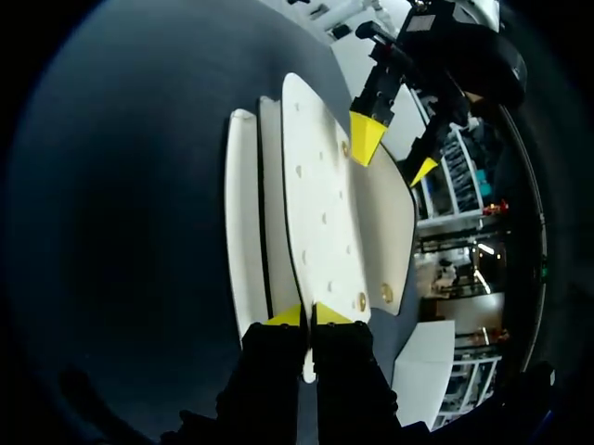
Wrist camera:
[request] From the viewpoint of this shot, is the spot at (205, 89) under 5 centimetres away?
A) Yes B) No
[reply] B)
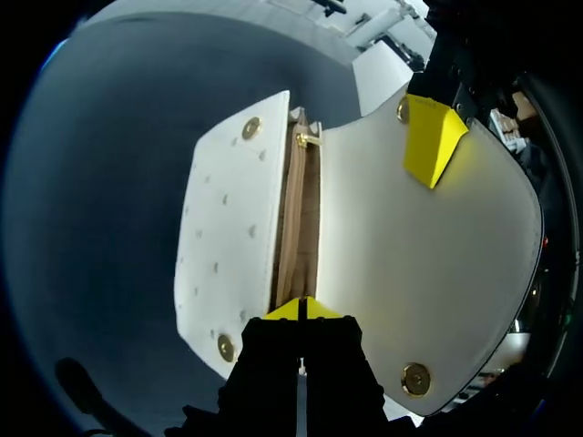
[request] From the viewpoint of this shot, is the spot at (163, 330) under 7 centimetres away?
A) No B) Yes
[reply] A)
